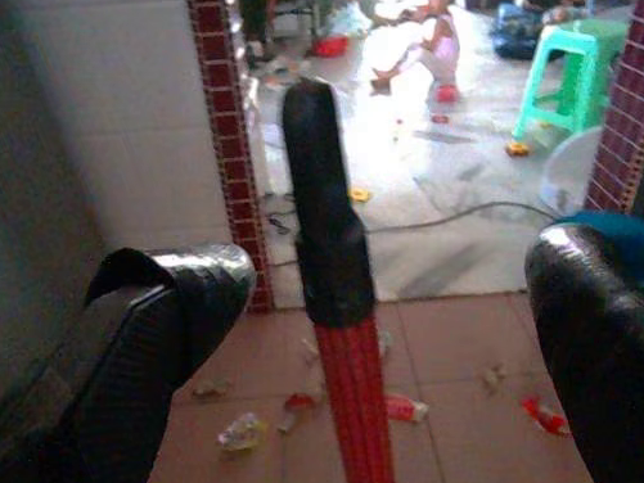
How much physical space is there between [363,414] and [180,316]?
0.085m

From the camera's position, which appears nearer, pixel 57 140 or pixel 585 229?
pixel 585 229

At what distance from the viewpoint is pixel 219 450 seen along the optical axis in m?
0.978

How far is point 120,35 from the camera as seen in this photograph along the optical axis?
3.120 ft

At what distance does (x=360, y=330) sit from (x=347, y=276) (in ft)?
0.063

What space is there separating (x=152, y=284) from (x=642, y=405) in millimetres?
74

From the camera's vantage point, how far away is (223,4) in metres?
0.921

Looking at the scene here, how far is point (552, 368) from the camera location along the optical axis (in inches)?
3.64

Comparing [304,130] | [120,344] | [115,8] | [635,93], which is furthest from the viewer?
[635,93]

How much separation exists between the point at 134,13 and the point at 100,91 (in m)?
0.164

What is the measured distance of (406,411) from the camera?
1.015 metres

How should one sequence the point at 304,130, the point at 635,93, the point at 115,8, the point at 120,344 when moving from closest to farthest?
the point at 120,344
the point at 304,130
the point at 115,8
the point at 635,93

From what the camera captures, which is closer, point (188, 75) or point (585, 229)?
point (585, 229)

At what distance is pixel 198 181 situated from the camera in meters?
1.113

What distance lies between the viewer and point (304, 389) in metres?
1.081

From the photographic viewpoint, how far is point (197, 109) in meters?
1.028

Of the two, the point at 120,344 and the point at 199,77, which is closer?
the point at 120,344

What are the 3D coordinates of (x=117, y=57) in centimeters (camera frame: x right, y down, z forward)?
(-37.3, -33.8, 97.2)

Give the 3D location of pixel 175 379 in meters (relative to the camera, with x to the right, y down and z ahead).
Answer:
(-0.028, 0.026, 0.100)

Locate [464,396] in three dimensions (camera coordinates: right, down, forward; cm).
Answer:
(28.7, 31.1, 103.9)

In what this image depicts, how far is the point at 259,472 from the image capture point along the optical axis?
93.7 cm

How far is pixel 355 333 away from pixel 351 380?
0.065 feet

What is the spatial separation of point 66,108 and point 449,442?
96.4 cm
